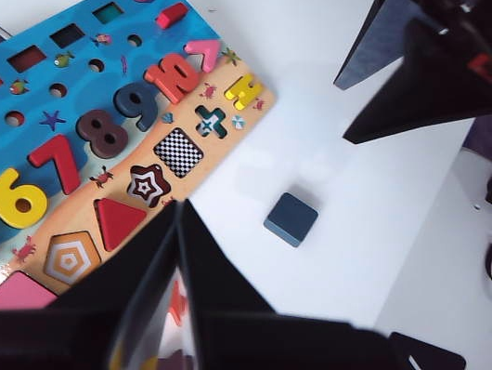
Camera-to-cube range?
~33.9cm

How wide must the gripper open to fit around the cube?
~3.3cm

